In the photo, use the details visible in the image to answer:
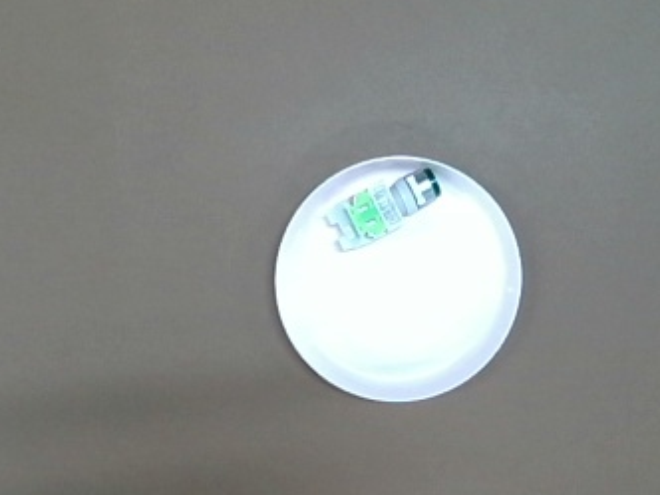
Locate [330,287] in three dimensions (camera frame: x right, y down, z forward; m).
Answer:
(0.000, 0.032, 0.596)

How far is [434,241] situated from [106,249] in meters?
0.254

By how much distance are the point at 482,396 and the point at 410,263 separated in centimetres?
11.9

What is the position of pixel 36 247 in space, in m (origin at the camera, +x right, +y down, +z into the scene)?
(-0.230, 0.000, 0.595)

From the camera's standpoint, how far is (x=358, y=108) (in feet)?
1.961

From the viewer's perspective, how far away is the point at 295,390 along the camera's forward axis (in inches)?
23.56

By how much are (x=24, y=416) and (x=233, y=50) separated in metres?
0.331

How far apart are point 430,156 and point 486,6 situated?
11.5cm

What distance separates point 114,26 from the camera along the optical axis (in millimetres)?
595

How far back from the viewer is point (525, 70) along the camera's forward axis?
59.9 centimetres

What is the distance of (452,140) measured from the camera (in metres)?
0.599

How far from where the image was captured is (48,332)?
596 millimetres

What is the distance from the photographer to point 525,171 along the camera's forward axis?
599 mm

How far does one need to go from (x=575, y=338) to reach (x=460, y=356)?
91 millimetres

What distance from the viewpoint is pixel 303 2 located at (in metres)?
0.597

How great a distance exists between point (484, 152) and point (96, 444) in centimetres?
38.0

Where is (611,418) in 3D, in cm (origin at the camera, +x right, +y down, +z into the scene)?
(22.0, 13.4, 60.1)

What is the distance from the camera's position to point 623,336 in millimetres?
601
